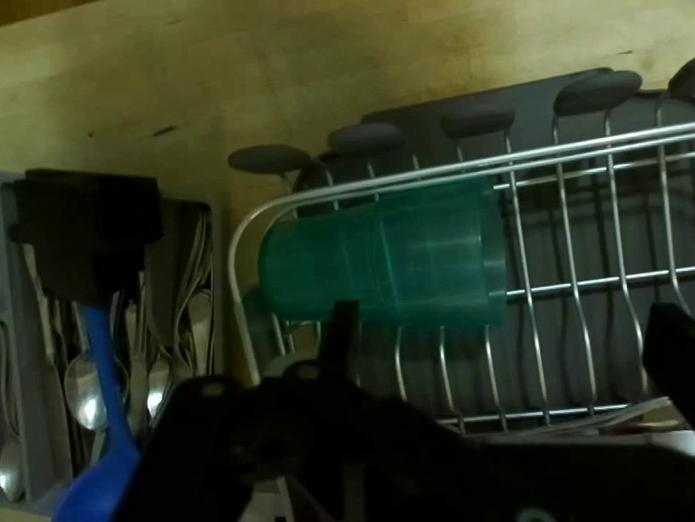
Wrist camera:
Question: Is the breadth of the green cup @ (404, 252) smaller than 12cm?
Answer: yep

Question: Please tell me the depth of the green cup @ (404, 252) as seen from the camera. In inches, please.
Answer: It's 11.7in away.

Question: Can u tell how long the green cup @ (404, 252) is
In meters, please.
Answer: Looks like 0.148m.

